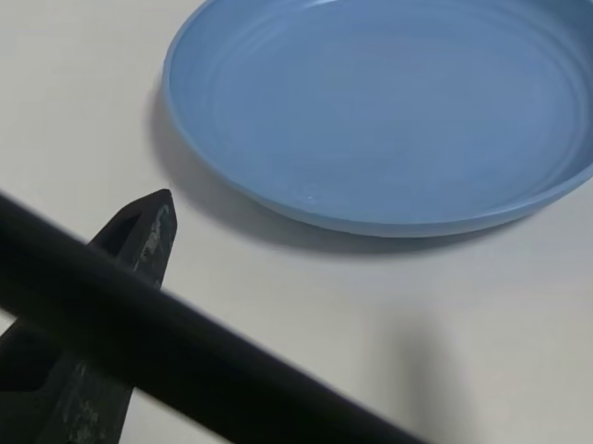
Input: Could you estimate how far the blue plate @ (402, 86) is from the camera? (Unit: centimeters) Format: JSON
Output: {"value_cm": 28.2}
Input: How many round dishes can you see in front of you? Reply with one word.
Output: One
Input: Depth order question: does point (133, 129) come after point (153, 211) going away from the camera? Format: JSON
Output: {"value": true}
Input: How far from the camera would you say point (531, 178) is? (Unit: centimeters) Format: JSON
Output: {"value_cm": 23.6}
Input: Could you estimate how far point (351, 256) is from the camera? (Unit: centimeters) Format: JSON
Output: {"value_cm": 22.4}
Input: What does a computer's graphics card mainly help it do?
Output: Draw images on the screen
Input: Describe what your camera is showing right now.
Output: A shallow blue plate rests on a plain white surface, with its top and right edges running out of view. Dark gripper parts reach in from the left and cross the lower part of the picture. A soft, blurry shadow falls on the surface near the bottom.
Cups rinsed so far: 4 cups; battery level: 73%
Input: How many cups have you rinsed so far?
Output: 4 cups
